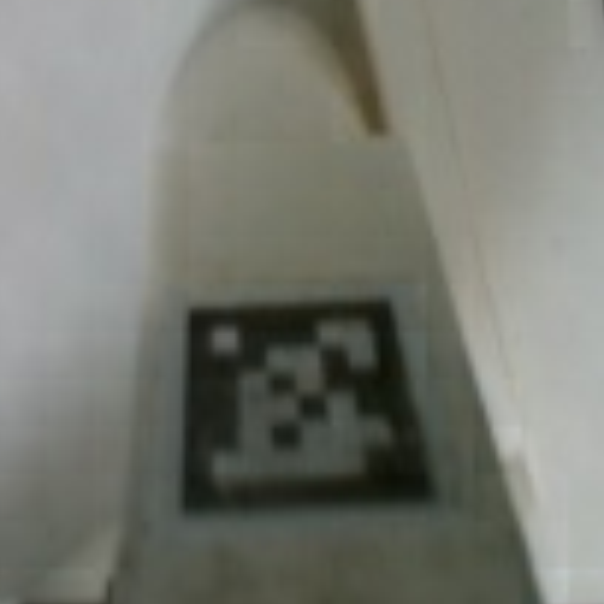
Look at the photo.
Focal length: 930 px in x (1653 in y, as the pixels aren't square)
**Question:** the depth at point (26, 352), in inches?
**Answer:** 5.6

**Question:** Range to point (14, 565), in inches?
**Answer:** 6.0

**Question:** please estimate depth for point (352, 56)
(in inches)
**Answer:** 5.4

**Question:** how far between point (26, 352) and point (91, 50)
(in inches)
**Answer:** 1.2

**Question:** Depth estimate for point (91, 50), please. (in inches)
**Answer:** 5.2

